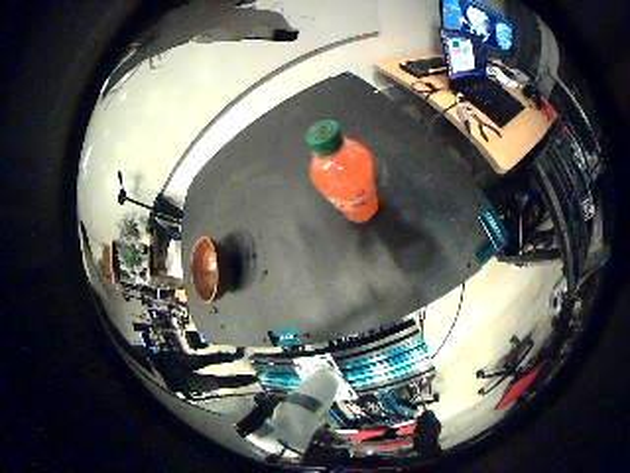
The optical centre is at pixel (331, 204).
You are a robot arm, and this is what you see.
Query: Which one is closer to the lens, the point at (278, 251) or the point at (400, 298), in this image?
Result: point at (400, 298)
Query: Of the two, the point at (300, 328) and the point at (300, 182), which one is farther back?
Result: point at (300, 182)
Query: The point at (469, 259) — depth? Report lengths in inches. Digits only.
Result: 8.6
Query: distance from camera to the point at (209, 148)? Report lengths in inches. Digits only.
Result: 25.6
